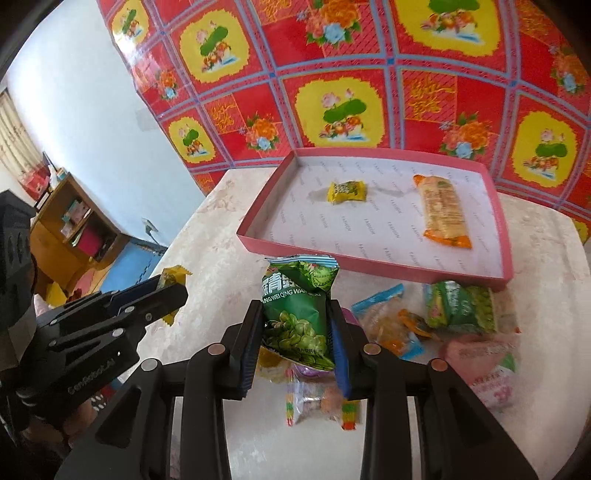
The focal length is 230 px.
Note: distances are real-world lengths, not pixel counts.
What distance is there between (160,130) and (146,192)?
0.384m

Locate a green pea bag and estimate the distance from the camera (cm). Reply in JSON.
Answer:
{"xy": [296, 310], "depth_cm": 10.4}

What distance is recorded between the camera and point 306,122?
10.98 inches

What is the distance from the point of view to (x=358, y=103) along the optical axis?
0.747 ft

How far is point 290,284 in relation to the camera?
0.367 feet

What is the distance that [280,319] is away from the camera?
10.7cm

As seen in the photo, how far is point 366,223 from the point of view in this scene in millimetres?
240

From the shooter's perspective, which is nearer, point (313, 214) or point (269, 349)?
point (269, 349)

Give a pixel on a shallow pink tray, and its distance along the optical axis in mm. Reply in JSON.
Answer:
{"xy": [259, 218], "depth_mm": 273}

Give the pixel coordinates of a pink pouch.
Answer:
[484, 369]

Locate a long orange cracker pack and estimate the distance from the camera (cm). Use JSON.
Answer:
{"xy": [443, 211], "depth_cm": 19.6}

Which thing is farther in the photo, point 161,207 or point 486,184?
point 161,207

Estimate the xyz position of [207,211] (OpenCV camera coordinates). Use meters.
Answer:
(-0.141, -0.056, 0.336)

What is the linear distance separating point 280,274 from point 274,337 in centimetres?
3.3

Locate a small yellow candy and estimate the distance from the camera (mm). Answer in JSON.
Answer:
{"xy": [347, 191], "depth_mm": 252}

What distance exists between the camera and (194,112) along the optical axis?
313mm

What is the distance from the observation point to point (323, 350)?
9.4 cm

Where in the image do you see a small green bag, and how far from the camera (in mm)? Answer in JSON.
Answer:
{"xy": [462, 305], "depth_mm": 127}

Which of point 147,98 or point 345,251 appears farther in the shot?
point 147,98

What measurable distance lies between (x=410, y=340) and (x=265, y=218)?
216mm

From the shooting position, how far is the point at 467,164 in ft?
0.716

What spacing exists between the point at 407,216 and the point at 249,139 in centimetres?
26.8

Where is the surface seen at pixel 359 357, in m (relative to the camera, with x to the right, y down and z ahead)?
(0.023, 0.040, 0.074)
